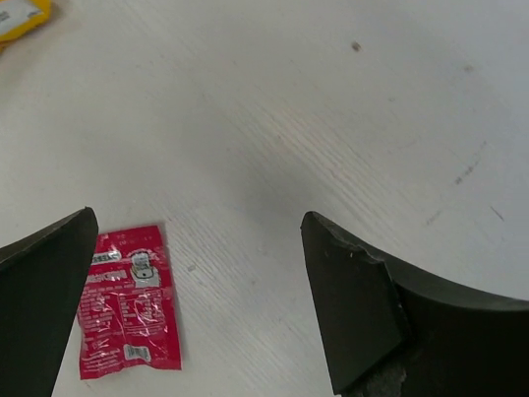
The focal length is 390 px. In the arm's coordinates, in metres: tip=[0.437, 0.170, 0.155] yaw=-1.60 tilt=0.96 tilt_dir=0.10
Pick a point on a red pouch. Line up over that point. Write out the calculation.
Red pouch: at (126, 315)
Spot straight below the gripper: (239, 209)
Gap right in the image ≈ -0.086 m
Gap up in the image ≈ -0.081 m
Image right, in the arm's axes = (cos(yaw), sin(yaw)) = (cos(-1.60), sin(-1.60)) = (-0.029, -1.000)
Image up, in the arm's axes = (-sin(yaw), cos(yaw)) = (1.000, -0.029)
Move = gap right · image right + gap up · image up = -0.086 · (-0.029, -1.000) + (-0.081) · (1.000, -0.029) = (-0.079, 0.088) m
Target = tip + move = (0.437, 0.170) + (-0.079, 0.088) = (0.358, 0.258) m
Distance to move = √((-0.079)² + 0.088²) = 0.118 m
Lined up before moving (within 0.02 m)? 0.118 ≥ 0.02, so no
